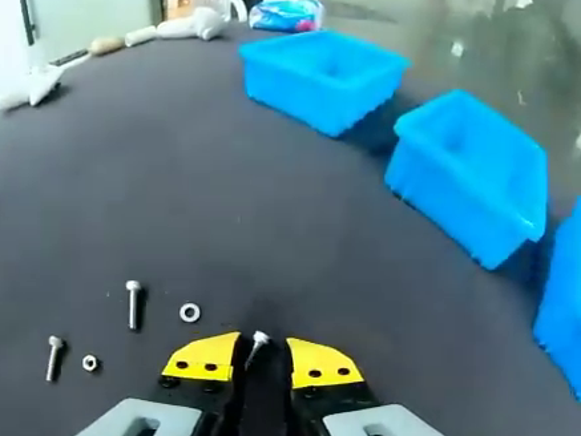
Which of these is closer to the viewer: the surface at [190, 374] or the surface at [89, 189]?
the surface at [190, 374]
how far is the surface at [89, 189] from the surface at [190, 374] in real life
approximately 160 mm
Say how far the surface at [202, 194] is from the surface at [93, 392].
approximately 136 mm
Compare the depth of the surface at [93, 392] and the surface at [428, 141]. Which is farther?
the surface at [428, 141]
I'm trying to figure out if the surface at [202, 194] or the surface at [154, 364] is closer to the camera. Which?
the surface at [154, 364]
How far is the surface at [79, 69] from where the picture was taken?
approximately 310 mm
